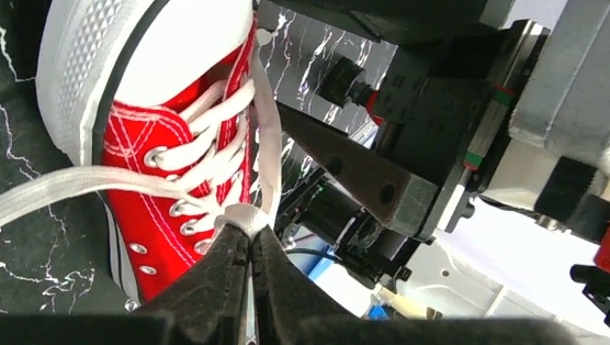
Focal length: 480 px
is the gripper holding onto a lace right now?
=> Yes, it's pinching a lace.
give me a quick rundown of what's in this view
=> A red sneaker with white laces and a white toe cap is on a dark surface with white marble-like veins. Dark gripper fingers at the bottom edge are pinching the laces. On the right there's black and grey robotic hardware, with a white surface behind it.
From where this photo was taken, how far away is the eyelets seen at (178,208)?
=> 18.4cm
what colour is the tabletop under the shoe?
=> Black or dark grey with white veins.
